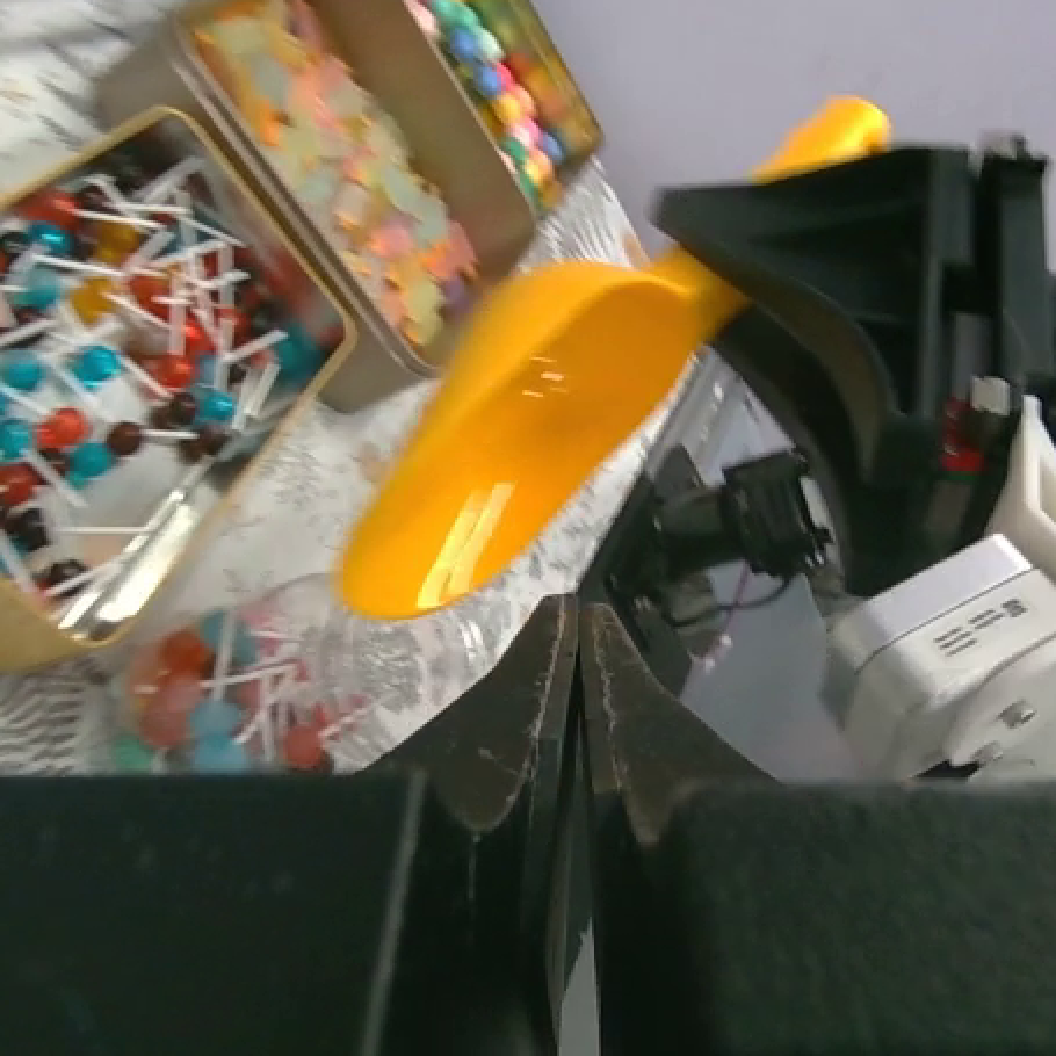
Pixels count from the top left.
Prompt: How much does the yellow scoop measure along its longest side?
(A) 11.3cm
(B) 17.2cm
(C) 26.3cm
Response: (A)

Prompt: I want to know how far the yellow scoop is from the camera.
(A) 23.7cm
(B) 49.7cm
Response: (A)

